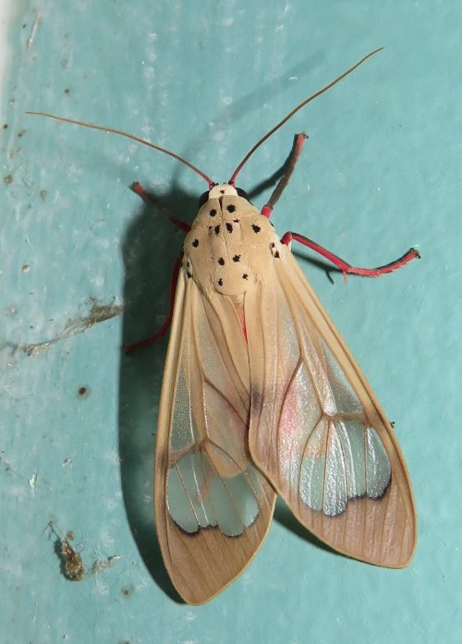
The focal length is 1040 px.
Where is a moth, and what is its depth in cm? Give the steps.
Pixel: (266, 401)
Endpoints: (238, 165), (248, 563)
Span in the image = √((248 − 238)² + (563 − 165)²) = 398 px
Real span ≈ 3.1 cm
Depth = focal length × real span / span in the image = 1040 × 3.1 / 398 = 8.1 cm
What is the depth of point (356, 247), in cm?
8.6
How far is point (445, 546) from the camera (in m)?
0.08
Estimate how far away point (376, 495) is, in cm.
7.7
